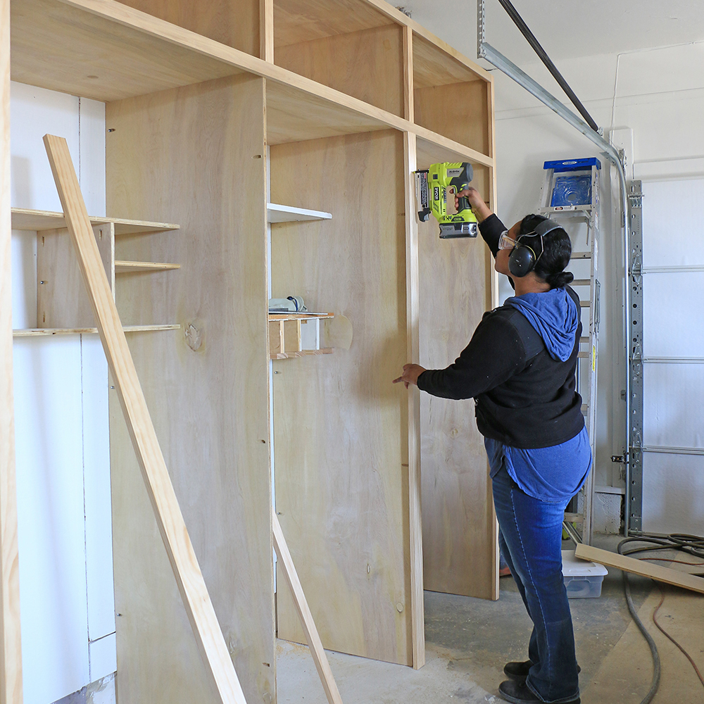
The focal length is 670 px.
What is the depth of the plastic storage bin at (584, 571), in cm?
327.9
